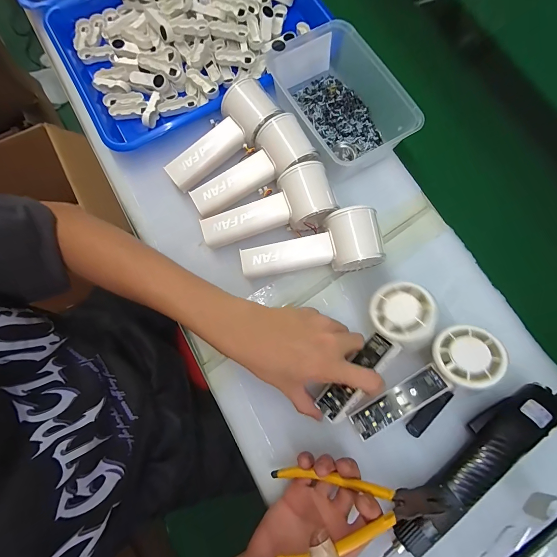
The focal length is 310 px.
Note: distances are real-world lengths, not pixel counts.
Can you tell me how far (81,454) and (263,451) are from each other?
0.164m

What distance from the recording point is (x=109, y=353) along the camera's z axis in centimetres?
36.4

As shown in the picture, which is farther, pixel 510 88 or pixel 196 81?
pixel 510 88

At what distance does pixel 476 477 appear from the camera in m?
0.274

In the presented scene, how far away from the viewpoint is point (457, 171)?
1058 mm

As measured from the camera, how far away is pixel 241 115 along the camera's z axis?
347 millimetres

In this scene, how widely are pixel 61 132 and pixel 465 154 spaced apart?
4.107ft

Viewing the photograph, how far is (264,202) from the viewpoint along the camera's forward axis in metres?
0.333

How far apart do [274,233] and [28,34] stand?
1.927 m

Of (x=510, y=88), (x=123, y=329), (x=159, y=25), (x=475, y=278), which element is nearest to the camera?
(x=475, y=278)

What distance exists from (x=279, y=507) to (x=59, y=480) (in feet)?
0.616

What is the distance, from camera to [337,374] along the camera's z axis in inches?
10.13

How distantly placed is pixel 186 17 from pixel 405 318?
0.448 metres

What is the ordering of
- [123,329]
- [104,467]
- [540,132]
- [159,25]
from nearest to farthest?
[104,467], [159,25], [123,329], [540,132]

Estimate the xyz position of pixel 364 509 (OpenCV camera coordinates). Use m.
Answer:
(0.070, 0.189, 0.250)

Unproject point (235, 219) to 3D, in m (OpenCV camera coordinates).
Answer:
(-0.047, -0.064, 0.332)

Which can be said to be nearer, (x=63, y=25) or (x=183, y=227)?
(x=183, y=227)

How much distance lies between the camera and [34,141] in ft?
2.582

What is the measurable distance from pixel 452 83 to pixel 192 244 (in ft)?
3.887

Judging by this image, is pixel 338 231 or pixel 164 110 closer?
pixel 338 231

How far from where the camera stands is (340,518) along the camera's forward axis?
0.880 feet

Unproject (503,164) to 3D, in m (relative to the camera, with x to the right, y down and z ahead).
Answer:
(0.687, -0.348, 0.931)

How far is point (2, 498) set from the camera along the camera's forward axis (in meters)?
0.205
